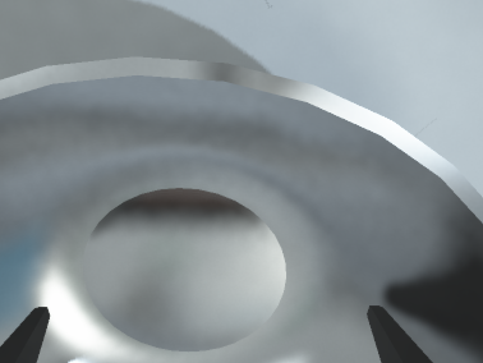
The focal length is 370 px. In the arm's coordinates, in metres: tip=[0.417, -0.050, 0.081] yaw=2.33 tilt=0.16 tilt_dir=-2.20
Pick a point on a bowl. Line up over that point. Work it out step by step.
Bowl: pixel (187, 235)
Where the gripper would land: (210, 267)
Error right in the picture: about -0.007 m
Error up in the picture: about 0.013 m
Picture right, in the arm's axes = (cos(yaw), sin(yaw)) = (cos(2.33), sin(2.33)) = (-0.688, 0.725)
Picture up, in the arm's axes = (-sin(yaw), cos(yaw)) = (-0.725, -0.688)
Move = error right * picture right + error up * picture up = -0.007 * (-0.688, 0.725) + 0.013 * (-0.725, -0.688) = (-0.005, -0.014) m
Goal = tip + move = (0.417, -0.050) + (-0.005, -0.014) = (0.412, -0.064) m
Length of the move = sqrt((-0.005)^2 + (-0.014)^2) = 0.015 m
Already lined up (within 0.02 m)? 0.015 < 0.02, so yes
